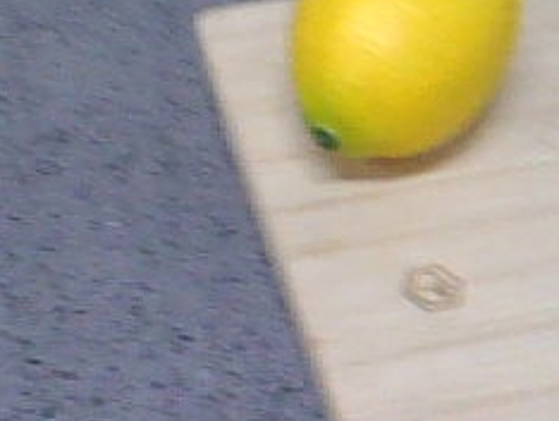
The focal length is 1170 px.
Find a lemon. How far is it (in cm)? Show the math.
Location: (404, 25)
Opposite edges: (292, 29), (517, 29)
Span in the image = 517 - 292 = 225 px
Actual span ≈ 6.8 cm
Distance = focal length · actual span / span in the image = 1170 · 6.8 / 225 = 35.4 cm
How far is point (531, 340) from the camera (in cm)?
33.3
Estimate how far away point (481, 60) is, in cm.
34.8
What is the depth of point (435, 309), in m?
0.34
